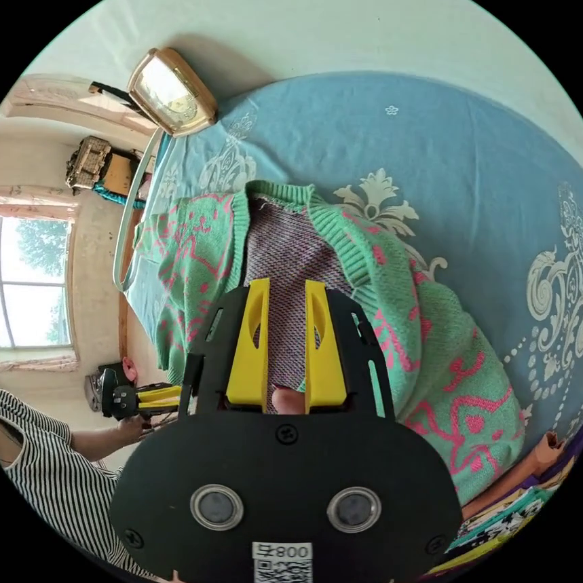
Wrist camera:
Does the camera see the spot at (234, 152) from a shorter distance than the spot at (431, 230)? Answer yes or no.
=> no
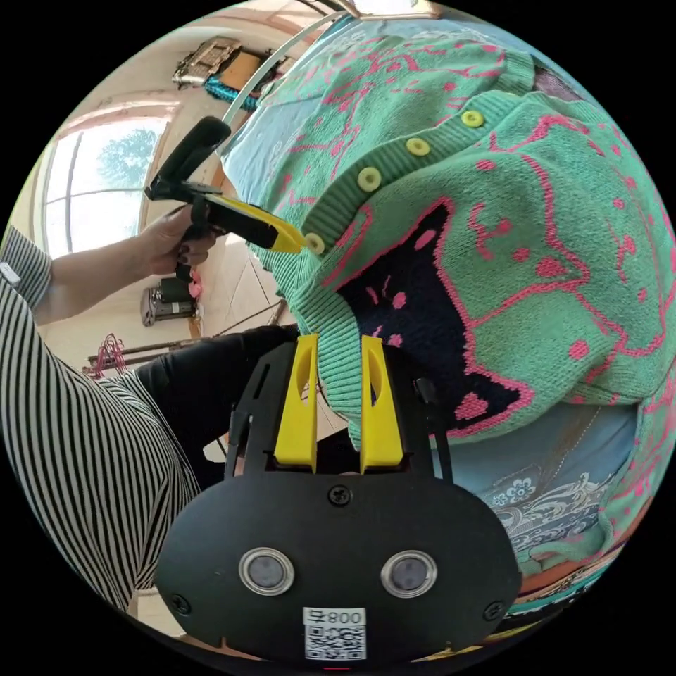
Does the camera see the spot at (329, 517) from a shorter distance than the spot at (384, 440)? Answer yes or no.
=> yes
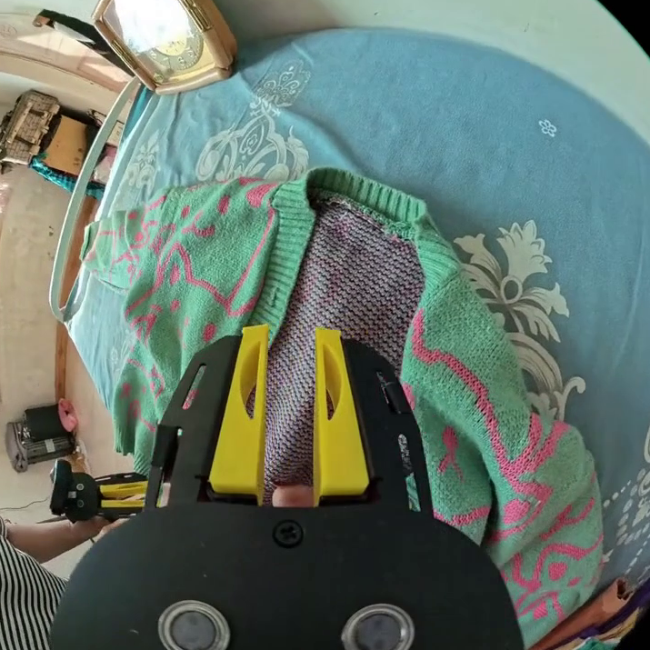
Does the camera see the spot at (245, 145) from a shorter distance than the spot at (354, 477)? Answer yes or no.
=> no
